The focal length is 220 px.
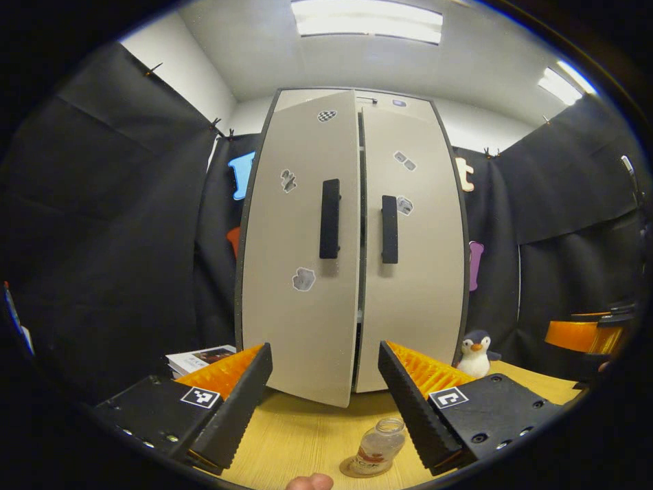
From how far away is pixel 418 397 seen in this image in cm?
6.8

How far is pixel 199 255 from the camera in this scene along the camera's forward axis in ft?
2.208

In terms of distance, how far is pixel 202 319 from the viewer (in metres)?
0.672

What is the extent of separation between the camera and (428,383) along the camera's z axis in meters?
0.081

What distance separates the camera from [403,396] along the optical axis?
0.084m

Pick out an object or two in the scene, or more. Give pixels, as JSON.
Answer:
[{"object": "cabinet", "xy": [356, 238]}, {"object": "plush penguin", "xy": [476, 353]}, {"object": "coaster", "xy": [350, 472]}, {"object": "table", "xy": [301, 437]}, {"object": "bottle", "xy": [377, 447]}]
